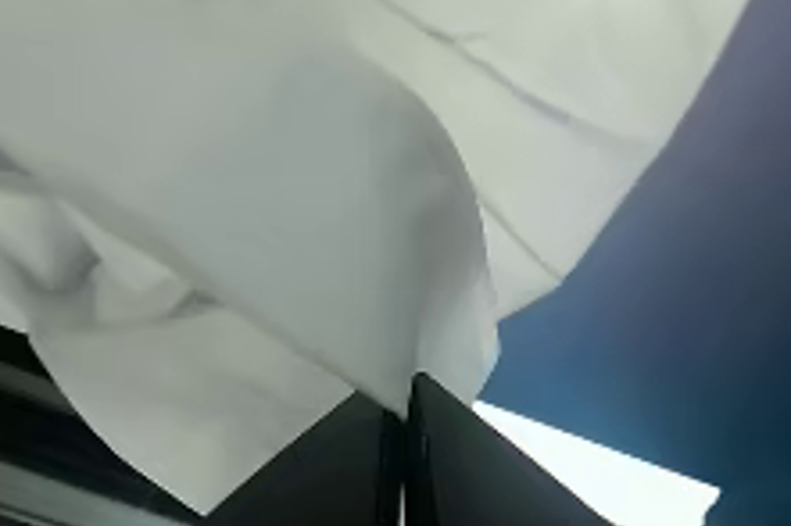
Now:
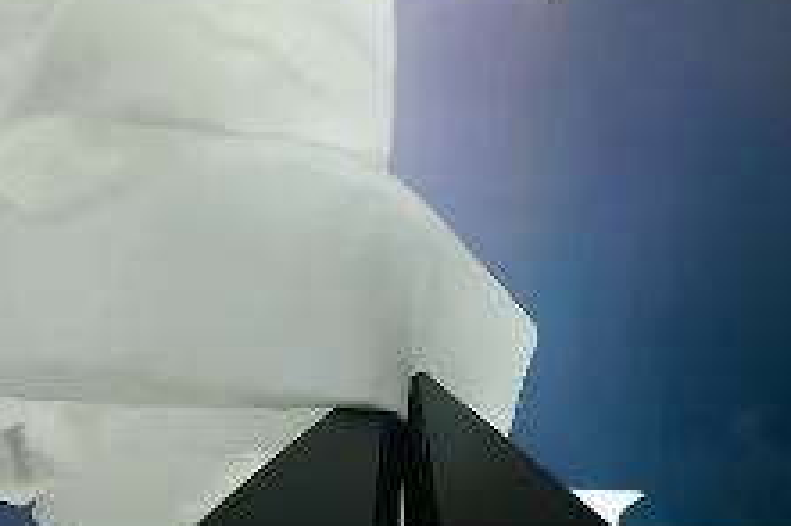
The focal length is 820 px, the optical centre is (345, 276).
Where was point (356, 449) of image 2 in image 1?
on the gripper
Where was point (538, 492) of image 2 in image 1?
on the gripper
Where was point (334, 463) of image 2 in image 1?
on the gripper
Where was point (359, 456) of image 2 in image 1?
on the gripper
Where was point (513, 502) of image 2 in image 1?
on the gripper
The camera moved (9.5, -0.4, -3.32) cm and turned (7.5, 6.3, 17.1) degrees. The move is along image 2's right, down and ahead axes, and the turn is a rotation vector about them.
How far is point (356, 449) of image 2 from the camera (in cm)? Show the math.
Same point in image 1: it moves with the camera, so can't triangulate
Depth by eye ~ 13.2 cm
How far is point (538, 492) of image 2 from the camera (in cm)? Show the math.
Same point in image 1: it moves with the camera, so can't triangulate
Depth by eye ~ 11.7 cm
